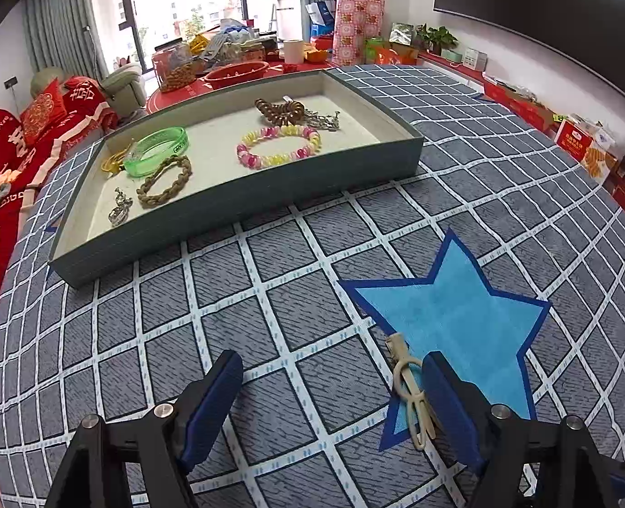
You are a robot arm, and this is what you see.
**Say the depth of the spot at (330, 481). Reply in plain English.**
Its depth is about 8.9 centimetres.

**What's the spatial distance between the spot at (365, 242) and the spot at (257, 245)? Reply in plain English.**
Close to 6.7 centimetres.

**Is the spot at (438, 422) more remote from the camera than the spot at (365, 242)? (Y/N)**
N

